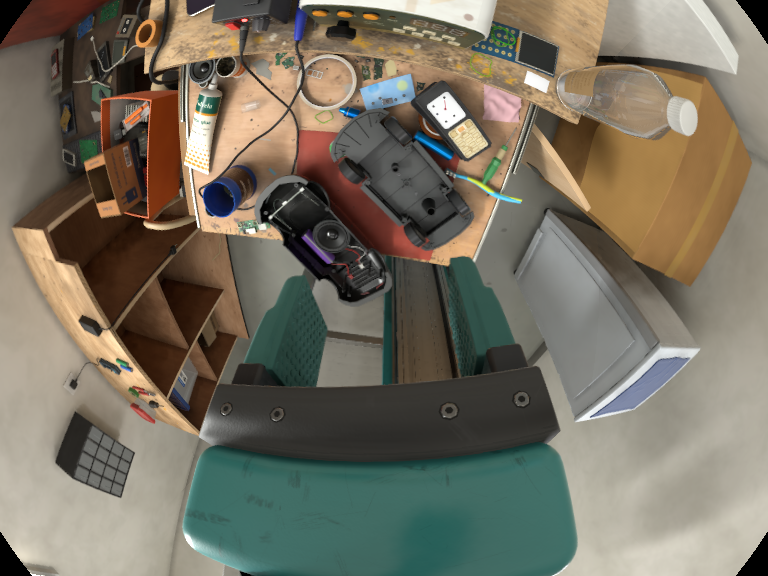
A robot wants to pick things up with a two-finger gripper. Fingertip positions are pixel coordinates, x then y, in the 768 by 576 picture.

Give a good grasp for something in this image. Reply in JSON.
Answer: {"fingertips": [[479, 196], [497, 176]]}

